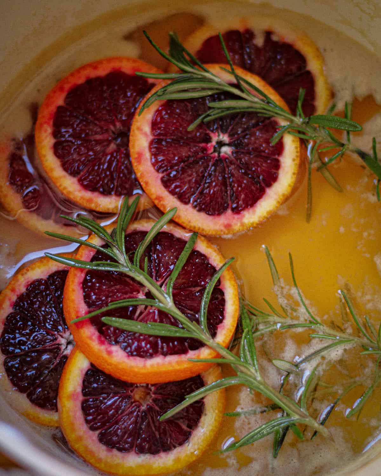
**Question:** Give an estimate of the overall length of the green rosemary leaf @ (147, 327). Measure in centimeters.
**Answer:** around 3.4cm

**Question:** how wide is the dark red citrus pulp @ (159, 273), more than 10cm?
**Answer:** Nope.

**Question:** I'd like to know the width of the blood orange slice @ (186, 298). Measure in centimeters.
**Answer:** About 6.9cm, judging by the image.

